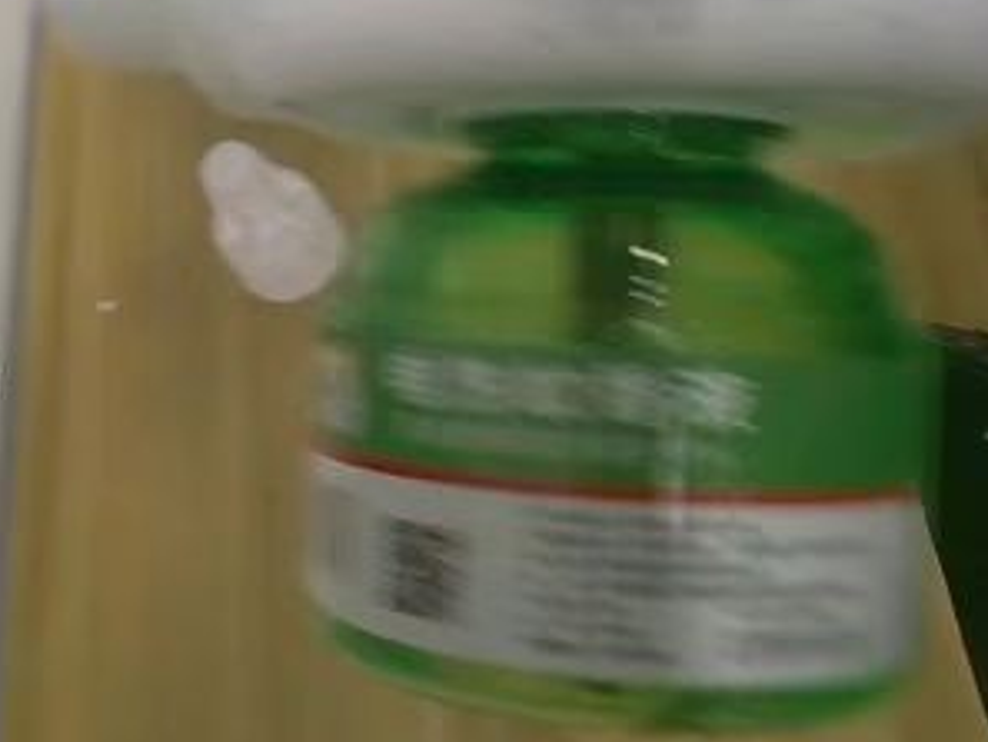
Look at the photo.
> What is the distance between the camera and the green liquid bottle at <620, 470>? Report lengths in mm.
76 mm
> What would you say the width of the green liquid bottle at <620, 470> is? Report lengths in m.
0.039 m
